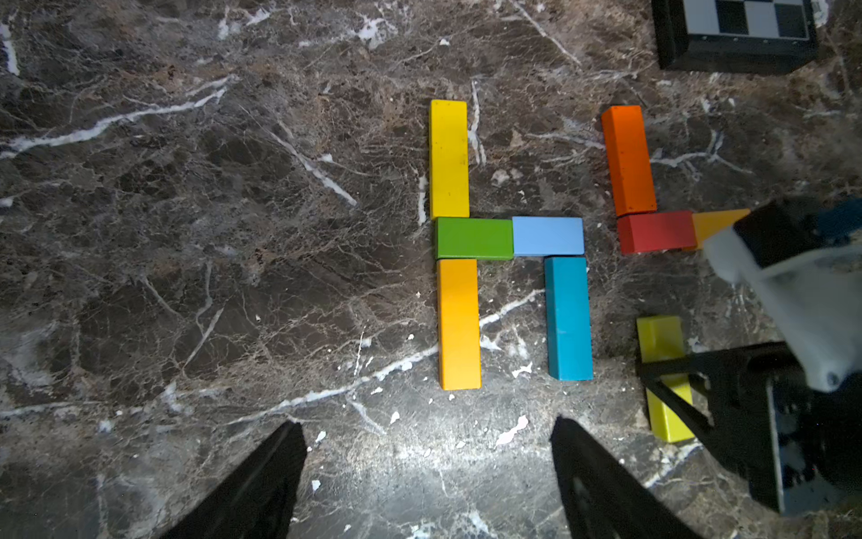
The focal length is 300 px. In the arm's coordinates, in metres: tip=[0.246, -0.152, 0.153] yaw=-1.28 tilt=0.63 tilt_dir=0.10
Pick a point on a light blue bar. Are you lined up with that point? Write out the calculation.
Light blue bar: at (547, 235)
Spot straight below the gripper: (398, 359)
Gap right in the image ≈ 0.117 m
Gap up in the image ≈ 0.090 m
Image right, in the arm's axes = (cos(yaw), sin(yaw)) = (cos(-1.28), sin(-1.28)) = (0.287, -0.958)
Image up, in the arm's axes = (-sin(yaw), cos(yaw)) = (0.958, 0.287)
Move = gap right · image right + gap up · image up = 0.117 · (0.287, -0.958) + 0.090 · (0.958, 0.287) = (0.120, -0.086) m
Target = tip + move = (0.246, -0.152) + (0.120, -0.086) = (0.366, -0.238) m
Length of the move = √(0.120² + (-0.086)²) = 0.148 m
Lined up (within 0.02 m)? 0.148 ≥ 0.02, so no
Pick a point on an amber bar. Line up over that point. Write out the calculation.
Amber bar: at (459, 324)
Spot straight below the gripper: (398, 359)
Gap right in the image ≈ 0.043 m
Gap up in the image ≈ 0.026 m
Image right, in the arm's axes = (cos(yaw), sin(yaw)) = (cos(-1.28), sin(-1.28)) = (0.287, -0.958)
Image up, in the arm's axes = (-sin(yaw), cos(yaw)) = (0.958, 0.287)
Move = gap right · image right + gap up · image up = 0.043 · (0.287, -0.958) + 0.026 · (0.958, 0.287) = (0.037, -0.034) m
Target = tip + move = (0.246, -0.152) + (0.037, -0.034) = (0.283, -0.186) m
Length of the move = √(0.037² + (-0.034)²) = 0.050 m
Lined up before the move (within 0.02 m)? 0.050 ≥ 0.02, so no
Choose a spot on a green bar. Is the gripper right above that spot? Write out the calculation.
Green bar: at (475, 238)
Spot straight below the gripper: (398, 359)
Gap right in the image ≈ 0.056 m
Gap up in the image ≈ 0.087 m
Image right, in the arm's axes = (cos(yaw), sin(yaw)) = (cos(-1.28), sin(-1.28)) = (0.287, -0.958)
Image up, in the arm's axes = (-sin(yaw), cos(yaw)) = (0.958, 0.287)
Move = gap right · image right + gap up · image up = 0.056 · (0.287, -0.958) + 0.087 · (0.958, 0.287) = (0.099, -0.029) m
Target = tip + move = (0.246, -0.152) + (0.099, -0.029) = (0.345, -0.181) m
Length of the move = √(0.099² + (-0.029)²) = 0.103 m
Lined up (within 0.02 m)? 0.103 ≥ 0.02, so no
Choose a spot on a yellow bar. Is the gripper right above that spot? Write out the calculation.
Yellow bar: at (449, 158)
Spot straight below the gripper: (398, 359)
Gap right in the image ≈ 0.037 m
Gap up in the image ≈ 0.147 m
Image right, in the arm's axes = (cos(yaw), sin(yaw)) = (cos(-1.28), sin(-1.28)) = (0.287, -0.958)
Image up, in the arm's axes = (-sin(yaw), cos(yaw)) = (0.958, 0.287)
Move = gap right · image right + gap up · image up = 0.037 · (0.287, -0.958) + 0.147 · (0.958, 0.287) = (0.151, 0.007) m
Target = tip + move = (0.246, -0.152) + (0.151, 0.007) = (0.397, -0.145) m
Length of the move = √(0.151² + 0.007²) = 0.151 m
Lined up (within 0.02 m)? 0.151 ≥ 0.02, so no
